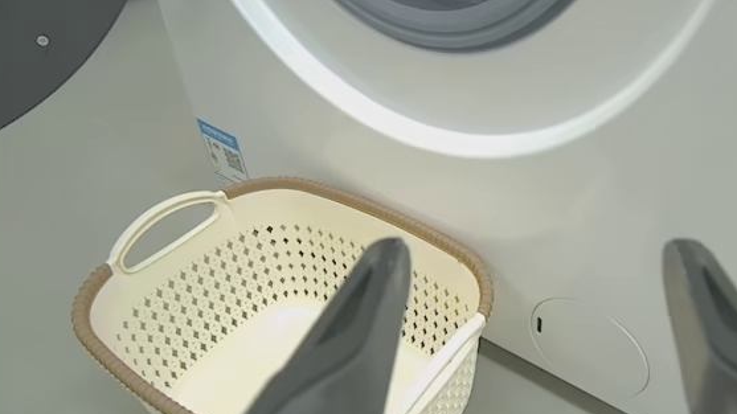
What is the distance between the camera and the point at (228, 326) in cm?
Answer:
63.9 centimetres
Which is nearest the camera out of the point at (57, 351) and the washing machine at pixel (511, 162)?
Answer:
The washing machine at pixel (511, 162)
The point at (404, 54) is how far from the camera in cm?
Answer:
48.4 centimetres
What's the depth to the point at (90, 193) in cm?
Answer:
87.3 centimetres
